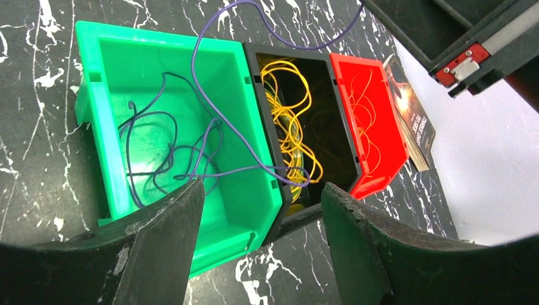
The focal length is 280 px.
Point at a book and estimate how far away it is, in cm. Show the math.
Position in the image: (416, 125)
Opposite edges: (395, 55), (430, 167)
Span in the image = √((430 - 395)² + (167 - 55)²) = 117 px
Physical span ≈ 24.5 cm
Distance from the camera = focal length × physical span / span in the image = 280 × 24.5 / 117 = 58.6 cm
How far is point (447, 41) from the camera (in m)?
0.138
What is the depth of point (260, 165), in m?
0.221
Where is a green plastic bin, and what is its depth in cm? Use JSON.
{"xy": [128, 54], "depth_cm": 18.6}
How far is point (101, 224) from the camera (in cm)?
20.0
